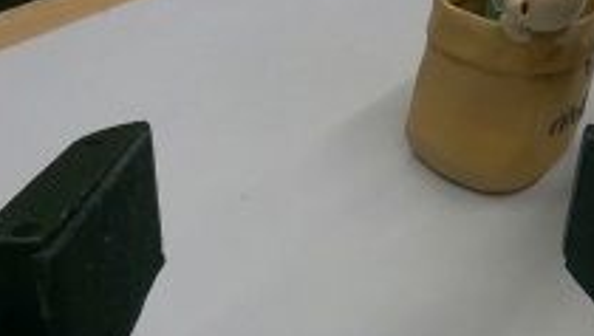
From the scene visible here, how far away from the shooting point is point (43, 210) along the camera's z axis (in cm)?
7.9

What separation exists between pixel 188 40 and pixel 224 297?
0.207 metres

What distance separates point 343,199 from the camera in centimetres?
27.3

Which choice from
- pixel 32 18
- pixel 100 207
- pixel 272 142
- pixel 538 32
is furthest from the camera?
pixel 32 18

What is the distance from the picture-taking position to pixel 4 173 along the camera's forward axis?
0.968ft

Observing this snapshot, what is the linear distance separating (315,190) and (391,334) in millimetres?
83

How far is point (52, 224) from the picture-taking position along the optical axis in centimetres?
7.5

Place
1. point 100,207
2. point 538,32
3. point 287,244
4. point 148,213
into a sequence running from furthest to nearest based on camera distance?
1. point 287,244
2. point 538,32
3. point 148,213
4. point 100,207

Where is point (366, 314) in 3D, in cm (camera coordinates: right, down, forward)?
(2.6, 5.4, 22.4)

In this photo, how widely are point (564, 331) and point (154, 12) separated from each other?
0.326m

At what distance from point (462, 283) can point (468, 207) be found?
1.74 inches

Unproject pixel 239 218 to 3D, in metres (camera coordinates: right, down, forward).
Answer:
(-0.025, 0.022, 0.265)

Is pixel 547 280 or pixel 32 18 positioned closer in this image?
pixel 547 280

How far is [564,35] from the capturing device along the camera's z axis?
0.730ft

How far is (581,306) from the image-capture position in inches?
8.74

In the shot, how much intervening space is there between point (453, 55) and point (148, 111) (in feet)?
0.547

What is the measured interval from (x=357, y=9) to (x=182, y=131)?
164 millimetres

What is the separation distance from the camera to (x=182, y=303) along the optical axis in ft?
0.759

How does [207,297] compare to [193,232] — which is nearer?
[207,297]

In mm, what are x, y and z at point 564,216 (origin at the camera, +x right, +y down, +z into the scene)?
(115, 21, 259)

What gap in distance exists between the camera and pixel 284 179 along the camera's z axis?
0.935ft

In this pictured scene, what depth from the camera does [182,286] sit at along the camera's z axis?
9.37 inches

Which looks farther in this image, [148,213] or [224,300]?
[224,300]
